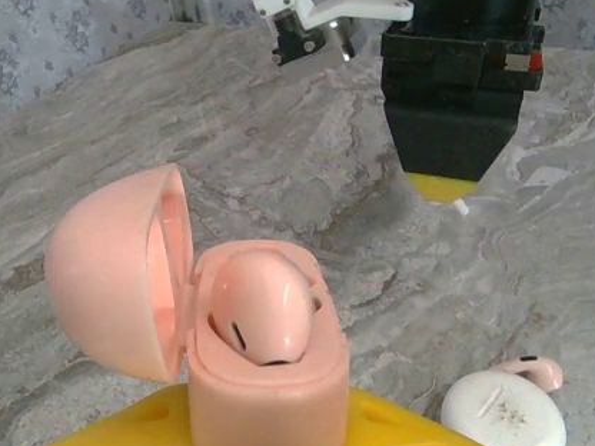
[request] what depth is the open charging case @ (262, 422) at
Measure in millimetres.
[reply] 62 millimetres, roughly.
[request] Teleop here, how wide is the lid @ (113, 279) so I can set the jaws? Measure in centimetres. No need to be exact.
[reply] The lid @ (113, 279): about 2 centimetres.
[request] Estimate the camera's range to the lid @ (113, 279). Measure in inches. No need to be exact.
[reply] The lid @ (113, 279) sits about 3 inches away.
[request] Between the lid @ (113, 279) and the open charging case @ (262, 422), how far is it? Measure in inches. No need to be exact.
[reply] Best guess: 1 inch.
